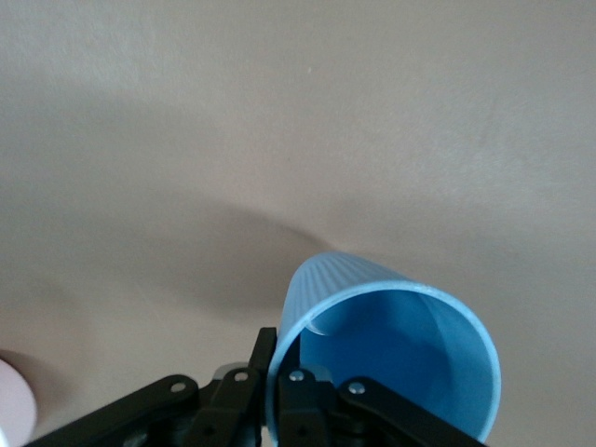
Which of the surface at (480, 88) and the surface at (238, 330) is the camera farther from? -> the surface at (238, 330)
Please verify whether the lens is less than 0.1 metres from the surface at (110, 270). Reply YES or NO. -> NO
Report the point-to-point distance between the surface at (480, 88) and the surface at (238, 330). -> 0.23 metres
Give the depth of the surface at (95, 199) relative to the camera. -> 0.23 metres
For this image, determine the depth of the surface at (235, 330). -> 0.26 metres
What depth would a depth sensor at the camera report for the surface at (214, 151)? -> 0.23 metres
